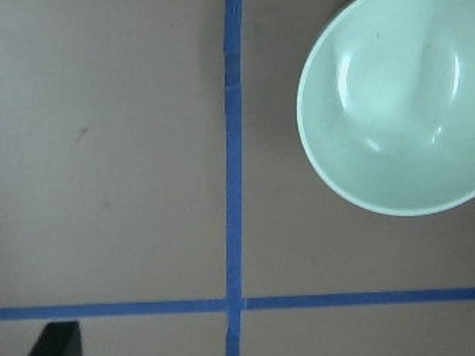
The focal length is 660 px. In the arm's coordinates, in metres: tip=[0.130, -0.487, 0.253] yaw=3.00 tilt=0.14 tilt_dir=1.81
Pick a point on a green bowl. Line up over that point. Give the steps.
Green bowl: at (419, 101)
Going straight down, the gripper lands at: (227, 91)
Offset right in the picture ≈ 0.120 m
Offset up in the picture ≈ -0.009 m
Picture right, in the arm's axes = (cos(yaw), sin(yaw)) = (cos(3.00), sin(3.00)) = (-0.990, 0.141)
Picture up, in the arm's axes = (-sin(yaw), cos(yaw)) = (-0.141, -0.990)
Move = offset right × picture right + offset up × picture up = 0.120 × (-0.990, 0.141) + (-0.009) × (-0.141, -0.990) = (-0.118, 0.026) m
Target = tip + move = (0.130, -0.487) + (-0.118, 0.026) = (0.012, -0.461) m
Length of the move = √((-0.118)² + 0.026²) = 0.121 m
Lined up before the move (within 0.02 m)? 0.121 ≥ 0.02, so no
